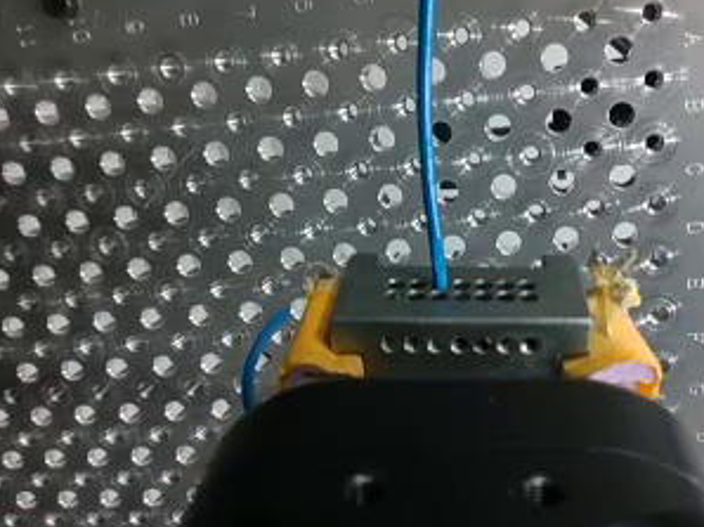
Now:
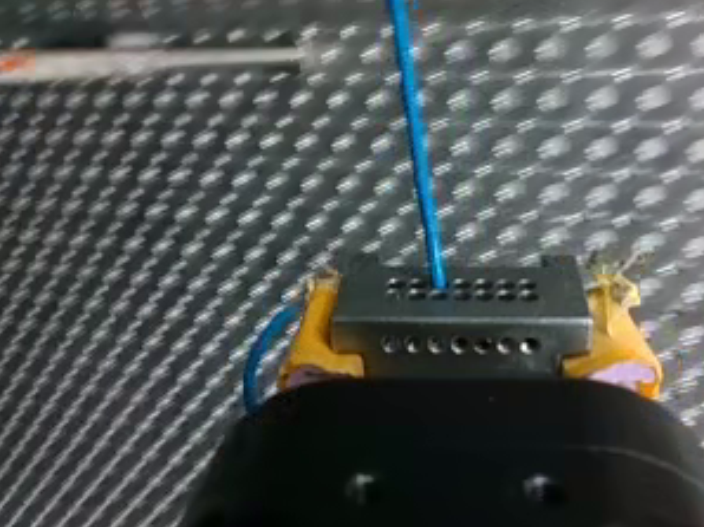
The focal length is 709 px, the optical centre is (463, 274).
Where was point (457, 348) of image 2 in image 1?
moved
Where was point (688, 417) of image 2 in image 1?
hidden
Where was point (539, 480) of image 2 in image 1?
on the gripper
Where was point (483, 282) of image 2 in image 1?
on the gripper
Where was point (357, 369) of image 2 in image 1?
on the gripper
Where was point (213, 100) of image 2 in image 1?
out of view
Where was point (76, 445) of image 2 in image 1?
out of view
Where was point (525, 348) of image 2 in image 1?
moved
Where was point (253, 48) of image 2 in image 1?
out of view
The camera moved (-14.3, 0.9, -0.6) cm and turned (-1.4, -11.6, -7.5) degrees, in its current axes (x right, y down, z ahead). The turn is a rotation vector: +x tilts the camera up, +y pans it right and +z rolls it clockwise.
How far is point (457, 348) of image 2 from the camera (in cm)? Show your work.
Same point in image 1: it moved, so can't triangulate
Estimated depth ≈ 12.0 cm
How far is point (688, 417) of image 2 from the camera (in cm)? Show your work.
Same point in image 1: hidden, so can't triangulate
Estimated depth ≈ 34.2 cm
